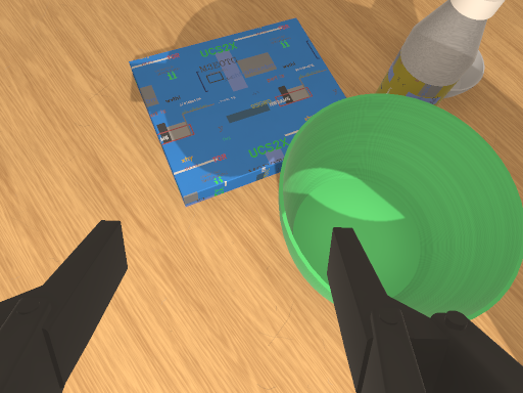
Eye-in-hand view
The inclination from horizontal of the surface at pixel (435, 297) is 75°.
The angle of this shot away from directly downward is 24°.
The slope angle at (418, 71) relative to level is 90°.
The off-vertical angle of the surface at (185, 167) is 90°.
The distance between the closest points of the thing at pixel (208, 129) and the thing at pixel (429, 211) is 1.7 cm.
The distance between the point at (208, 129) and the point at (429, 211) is 20.0 cm.
